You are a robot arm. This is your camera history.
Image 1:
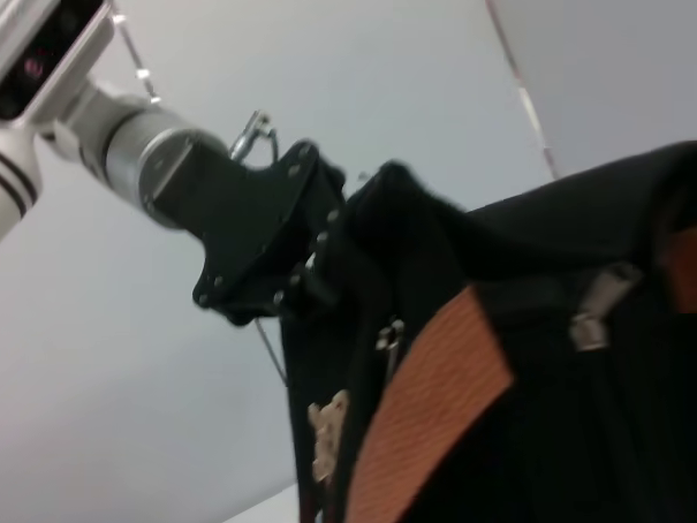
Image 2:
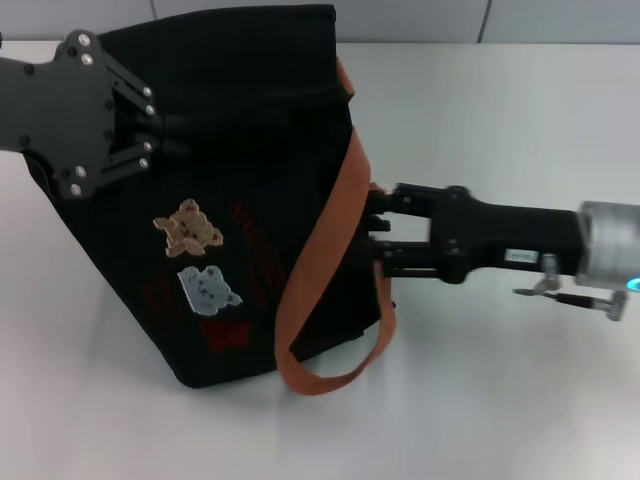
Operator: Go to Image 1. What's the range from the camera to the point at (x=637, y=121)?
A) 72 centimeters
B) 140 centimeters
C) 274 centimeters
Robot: A
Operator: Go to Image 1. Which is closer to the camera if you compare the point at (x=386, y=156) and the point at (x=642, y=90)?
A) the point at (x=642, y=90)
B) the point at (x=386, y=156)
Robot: A
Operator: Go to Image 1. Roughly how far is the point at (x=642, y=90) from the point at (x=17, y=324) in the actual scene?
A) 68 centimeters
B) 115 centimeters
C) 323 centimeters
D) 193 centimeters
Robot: A
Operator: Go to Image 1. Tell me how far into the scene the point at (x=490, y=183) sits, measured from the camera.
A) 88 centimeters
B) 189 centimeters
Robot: A
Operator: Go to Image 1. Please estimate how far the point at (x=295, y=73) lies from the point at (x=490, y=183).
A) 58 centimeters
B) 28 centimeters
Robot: B
